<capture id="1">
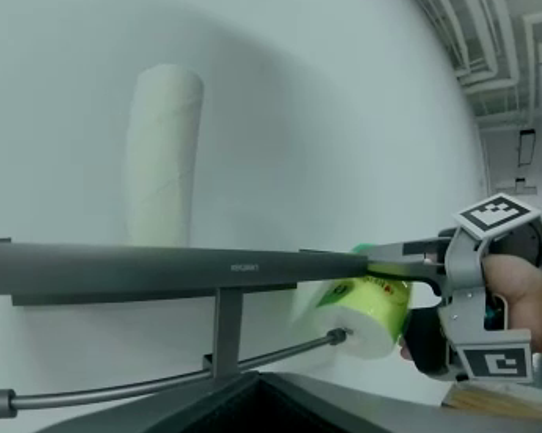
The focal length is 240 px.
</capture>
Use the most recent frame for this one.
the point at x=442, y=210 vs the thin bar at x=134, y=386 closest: thin bar at x=134, y=386
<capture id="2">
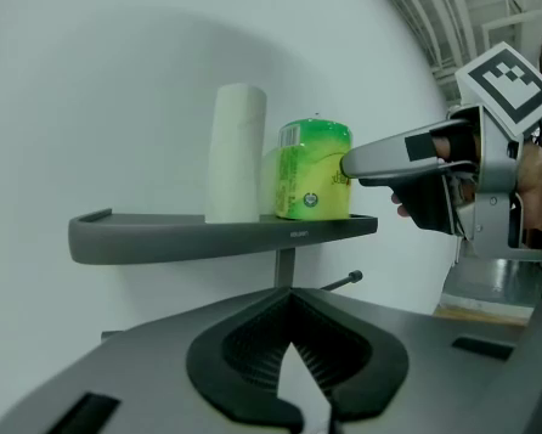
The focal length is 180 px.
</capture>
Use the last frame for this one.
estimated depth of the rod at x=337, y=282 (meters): 0.221
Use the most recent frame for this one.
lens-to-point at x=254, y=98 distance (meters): 0.115
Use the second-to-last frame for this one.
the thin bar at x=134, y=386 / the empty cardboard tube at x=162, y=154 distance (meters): 0.134
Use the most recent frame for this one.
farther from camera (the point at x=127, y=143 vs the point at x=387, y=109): point at x=387, y=109
